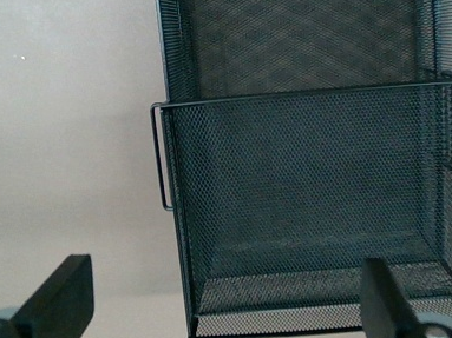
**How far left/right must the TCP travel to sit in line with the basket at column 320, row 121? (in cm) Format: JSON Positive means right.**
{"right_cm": 7.8}

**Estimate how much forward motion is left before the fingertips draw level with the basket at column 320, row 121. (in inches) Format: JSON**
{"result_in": 13.2}

